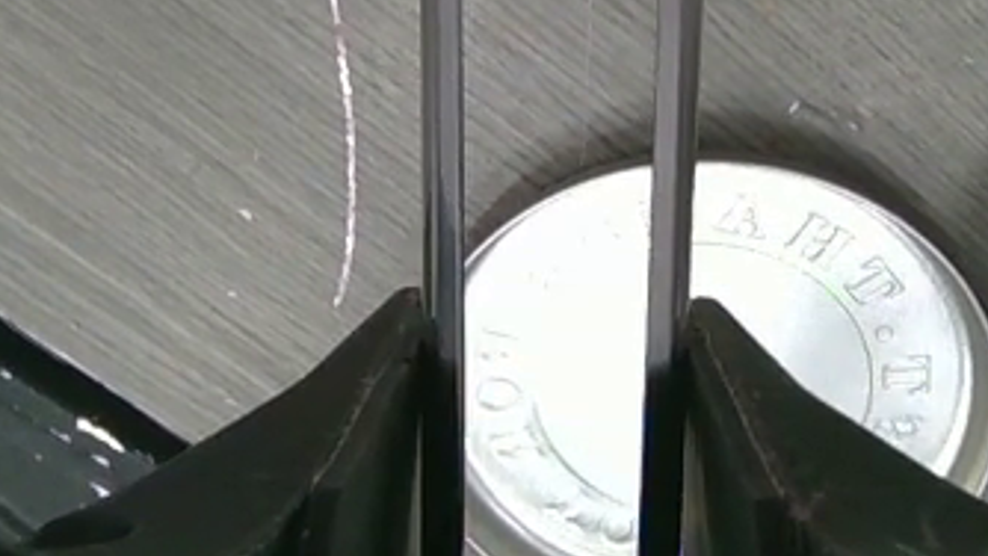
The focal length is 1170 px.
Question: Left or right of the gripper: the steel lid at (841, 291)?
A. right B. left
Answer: A. right

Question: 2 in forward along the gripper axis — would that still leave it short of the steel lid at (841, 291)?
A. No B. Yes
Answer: B. Yes

